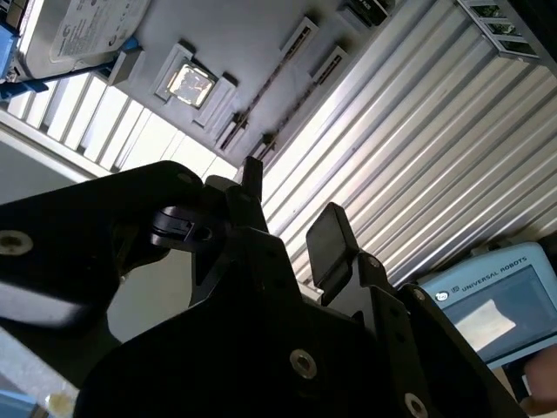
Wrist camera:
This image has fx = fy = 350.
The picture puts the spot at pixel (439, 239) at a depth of 429 mm.
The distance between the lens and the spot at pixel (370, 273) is 113 mm.
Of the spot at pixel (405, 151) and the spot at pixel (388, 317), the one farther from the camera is the spot at pixel (405, 151).
